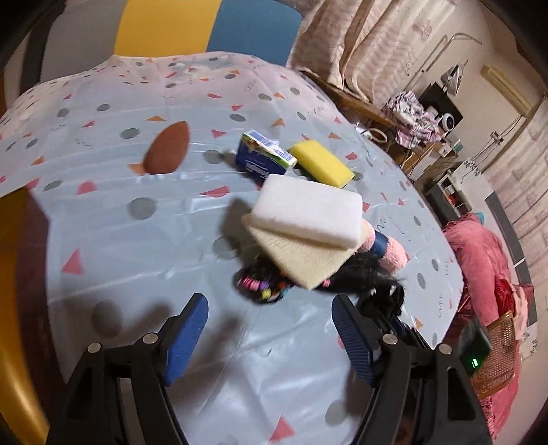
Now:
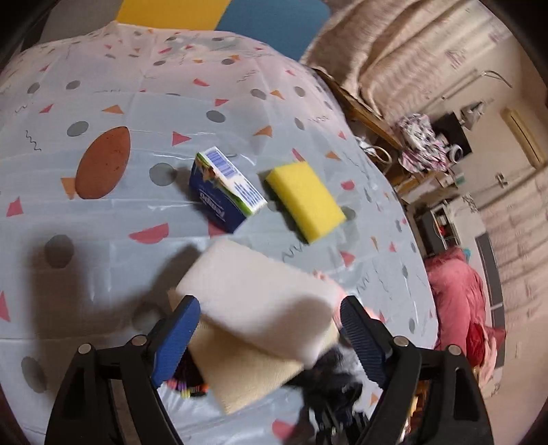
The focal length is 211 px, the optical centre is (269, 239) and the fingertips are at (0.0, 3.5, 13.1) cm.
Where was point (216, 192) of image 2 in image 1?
[261, 157]
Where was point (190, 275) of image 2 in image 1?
[260, 199]
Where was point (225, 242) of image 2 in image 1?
[279, 178]
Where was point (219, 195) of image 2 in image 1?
[263, 159]
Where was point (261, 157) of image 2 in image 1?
[281, 140]
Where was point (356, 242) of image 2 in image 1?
[367, 194]
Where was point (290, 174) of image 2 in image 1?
[306, 148]
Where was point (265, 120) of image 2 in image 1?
[276, 115]
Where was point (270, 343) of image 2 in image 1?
[326, 234]
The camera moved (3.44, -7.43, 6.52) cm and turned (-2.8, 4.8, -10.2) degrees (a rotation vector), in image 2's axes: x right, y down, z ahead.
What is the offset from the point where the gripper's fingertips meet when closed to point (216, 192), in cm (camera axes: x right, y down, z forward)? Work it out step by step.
Match in image 1: (261, 157)
Lens distortion: too large to triangulate
Depth ~ 17.6 cm
Right of the camera ~ -4.6 cm
Down from the camera ~ -4.1 cm
Offset = (right, down, depth) - fingertips = (-4.6, -4.1, 17.6) - (0.0, 3.5, 13.1) = (-4.6, -7.6, 4.5) cm
Is that point where the fingertips would close? no
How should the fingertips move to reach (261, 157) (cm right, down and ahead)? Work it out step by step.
Match in image 1: (281, 140)
Lens distortion: too large to triangulate
Depth ~ 26.6 cm
Right of the camera ~ -1.0 cm
Down from the camera ~ -10.9 cm
Offset = (right, down, depth) - fingertips = (-1.0, -10.9, 26.6) - (0.0, 3.5, 13.1) = (-1.0, -14.4, 13.5) cm
Is that point where the fingertips would close? no
